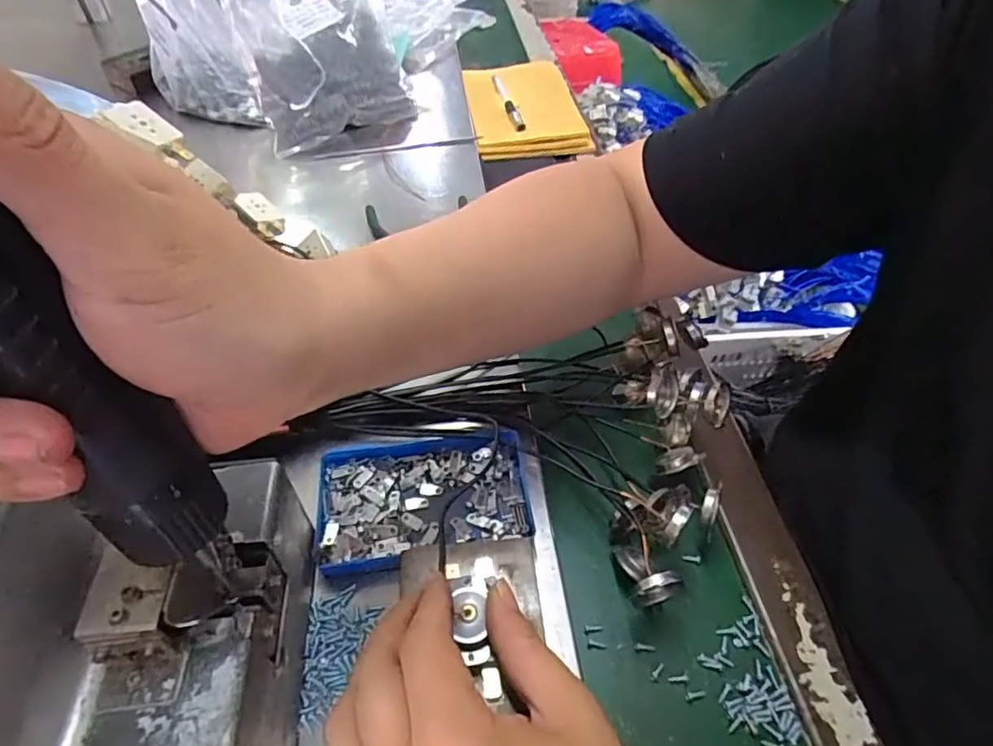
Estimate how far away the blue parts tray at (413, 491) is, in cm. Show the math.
Opposite edges: (316, 529), (528, 499)
Physical span across the line of sight: about 12.0 cm
Apparent span = sqrt((528 - 316)^2 + (529 - 499)^2) = 214 px
Focal length: about 580 px
Distance from the camera = focal length * physical span / apparent span = 580 * 12.0 / 214 = 32.5 cm
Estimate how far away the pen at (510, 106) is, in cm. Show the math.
Opposite edges: (493, 75), (522, 131)
Physical span across the line of sight: about 7.6 cm
Apparent span = sqrt((522 - 493)^2 + (131 - 75)^2) = 63 px
Distance from the camera = focal length * physical span / apparent span = 580 * 7.6 / 63 = 70.0 cm
